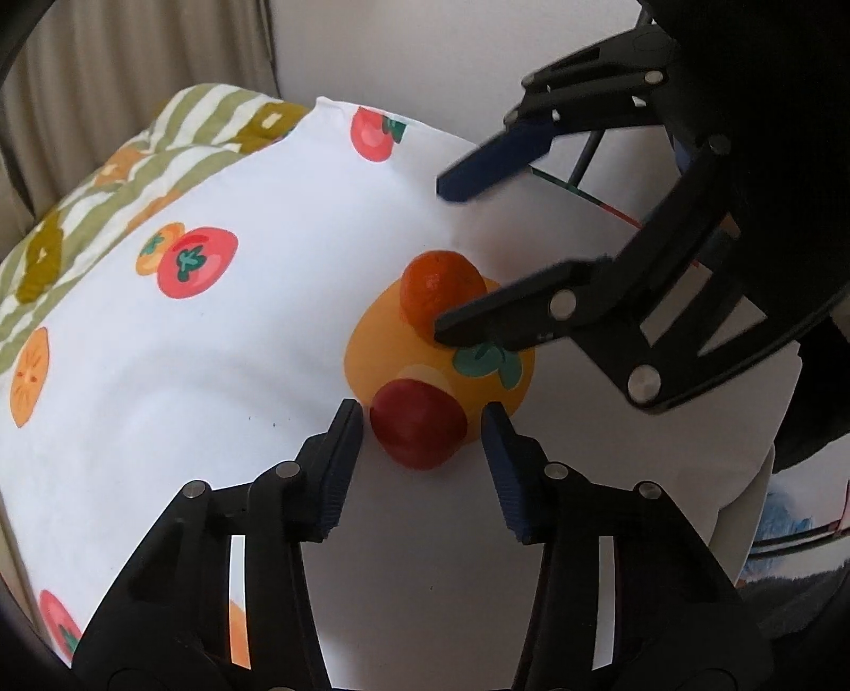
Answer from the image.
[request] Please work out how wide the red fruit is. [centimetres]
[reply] About 3.4cm, judging by the image.
